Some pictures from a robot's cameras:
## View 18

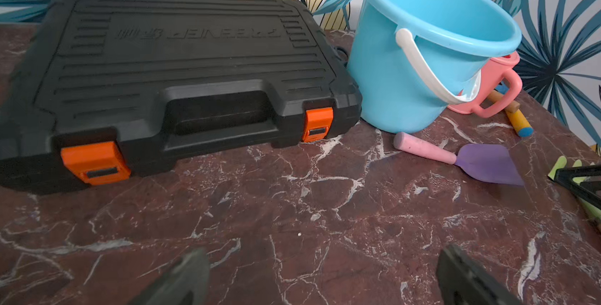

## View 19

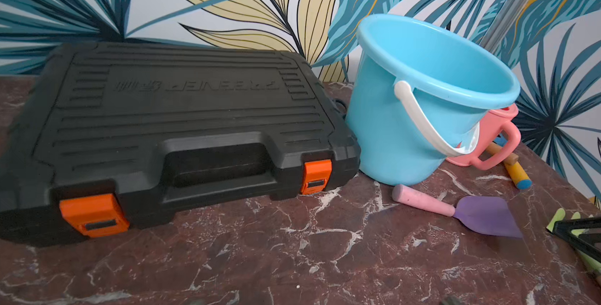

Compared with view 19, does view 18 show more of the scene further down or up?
down
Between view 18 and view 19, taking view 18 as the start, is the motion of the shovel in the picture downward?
yes
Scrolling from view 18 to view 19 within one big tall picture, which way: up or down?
up
